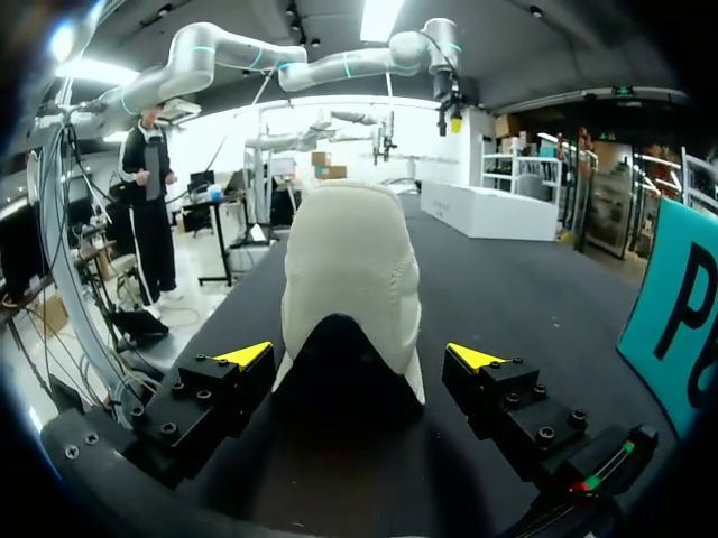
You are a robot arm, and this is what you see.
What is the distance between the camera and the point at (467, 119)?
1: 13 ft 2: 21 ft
1
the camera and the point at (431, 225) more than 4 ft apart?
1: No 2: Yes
1
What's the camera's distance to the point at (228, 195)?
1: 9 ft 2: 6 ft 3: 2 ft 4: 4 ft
2
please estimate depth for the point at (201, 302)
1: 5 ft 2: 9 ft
1
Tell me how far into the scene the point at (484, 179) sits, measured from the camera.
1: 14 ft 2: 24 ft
1
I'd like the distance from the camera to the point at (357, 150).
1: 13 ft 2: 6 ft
1
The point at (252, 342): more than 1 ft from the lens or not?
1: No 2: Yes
1
